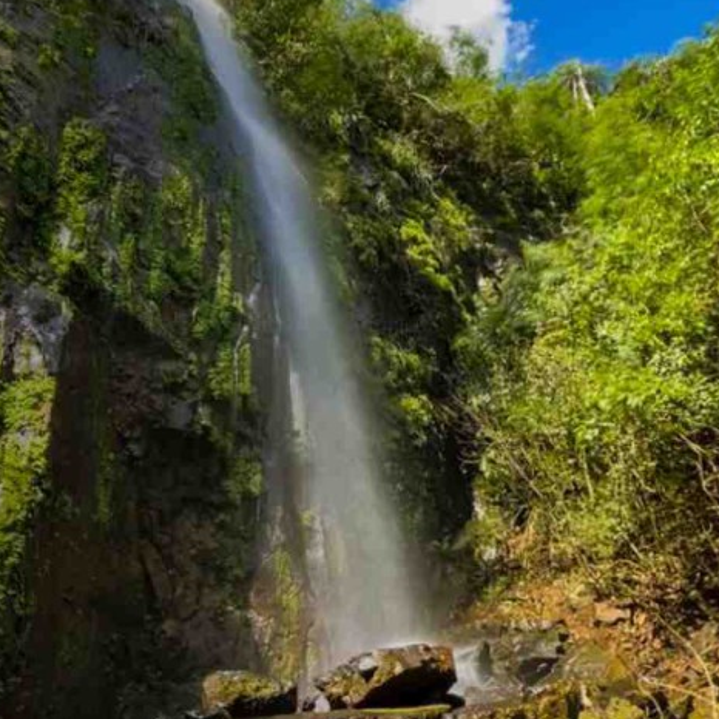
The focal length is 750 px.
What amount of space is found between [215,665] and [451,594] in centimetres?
543

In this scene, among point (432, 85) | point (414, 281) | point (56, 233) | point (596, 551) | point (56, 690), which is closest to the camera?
point (56, 690)

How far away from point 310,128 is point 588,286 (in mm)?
7847

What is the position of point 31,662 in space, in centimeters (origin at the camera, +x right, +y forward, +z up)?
(-294, 629, -272)

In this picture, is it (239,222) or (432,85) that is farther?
(432,85)

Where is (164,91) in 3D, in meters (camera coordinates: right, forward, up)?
(-3.06, 12.00, 4.11)

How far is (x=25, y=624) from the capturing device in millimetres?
6272

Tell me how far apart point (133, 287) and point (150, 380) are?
120 centimetres

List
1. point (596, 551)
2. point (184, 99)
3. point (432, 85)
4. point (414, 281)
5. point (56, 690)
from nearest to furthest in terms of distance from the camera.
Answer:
1. point (56, 690)
2. point (596, 551)
3. point (184, 99)
4. point (414, 281)
5. point (432, 85)

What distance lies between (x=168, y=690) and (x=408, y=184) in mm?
13581

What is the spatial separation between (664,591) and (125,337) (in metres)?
7.02

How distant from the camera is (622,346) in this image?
31.1 ft

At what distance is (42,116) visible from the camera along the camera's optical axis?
9.19m

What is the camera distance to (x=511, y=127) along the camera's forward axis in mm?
22833

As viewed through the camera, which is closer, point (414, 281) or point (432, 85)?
point (414, 281)

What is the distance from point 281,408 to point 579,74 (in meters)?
26.9

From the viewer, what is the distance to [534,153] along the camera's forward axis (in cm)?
2330

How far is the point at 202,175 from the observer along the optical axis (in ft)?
37.8

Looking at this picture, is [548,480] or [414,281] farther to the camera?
[414,281]

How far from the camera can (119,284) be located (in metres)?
9.00

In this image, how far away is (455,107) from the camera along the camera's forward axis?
21.6m

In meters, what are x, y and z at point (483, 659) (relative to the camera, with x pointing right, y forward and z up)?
(1.60, 9.56, -3.88)

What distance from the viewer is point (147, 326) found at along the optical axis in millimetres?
9157
